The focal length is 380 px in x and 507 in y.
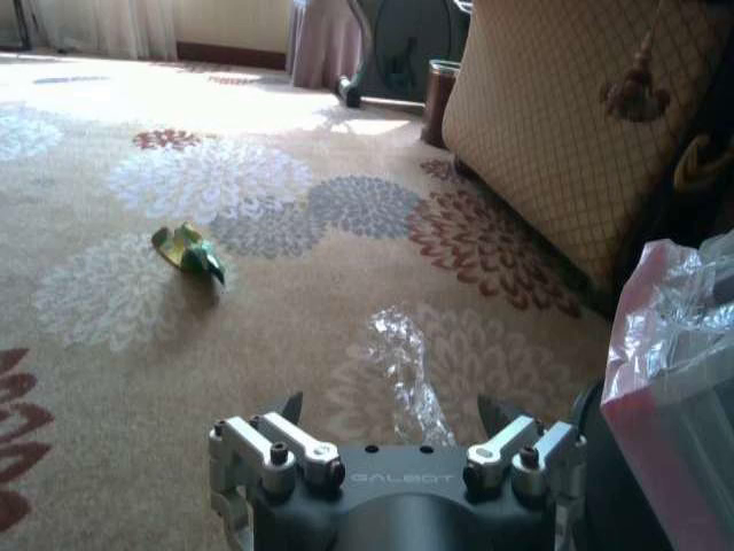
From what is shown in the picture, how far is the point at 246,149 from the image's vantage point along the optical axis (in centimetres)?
131.7

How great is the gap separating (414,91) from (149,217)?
1659mm

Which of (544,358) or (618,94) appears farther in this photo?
(544,358)

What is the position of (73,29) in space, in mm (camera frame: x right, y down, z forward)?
(-1823, -1149, 2262)

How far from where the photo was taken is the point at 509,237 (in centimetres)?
103.4

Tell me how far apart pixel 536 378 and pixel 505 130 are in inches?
24.46

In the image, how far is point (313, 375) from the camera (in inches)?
22.74

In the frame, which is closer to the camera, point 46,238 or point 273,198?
point 46,238

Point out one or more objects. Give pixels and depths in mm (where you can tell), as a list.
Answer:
- crumpled clear plastic bottle (400,362)
- green wrapper (192,251): 701 mm

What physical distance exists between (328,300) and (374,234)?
0.267 meters

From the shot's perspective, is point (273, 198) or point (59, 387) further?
point (273, 198)

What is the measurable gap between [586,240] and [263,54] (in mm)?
2522

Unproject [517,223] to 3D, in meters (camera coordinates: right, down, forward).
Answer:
(0.437, -0.128, 1.112)

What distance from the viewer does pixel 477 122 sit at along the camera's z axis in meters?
1.186

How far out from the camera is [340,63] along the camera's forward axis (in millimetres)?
2296

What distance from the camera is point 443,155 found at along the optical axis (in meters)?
1.527

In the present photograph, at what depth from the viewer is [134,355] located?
56.8 centimetres

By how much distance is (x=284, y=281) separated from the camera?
2.481 feet
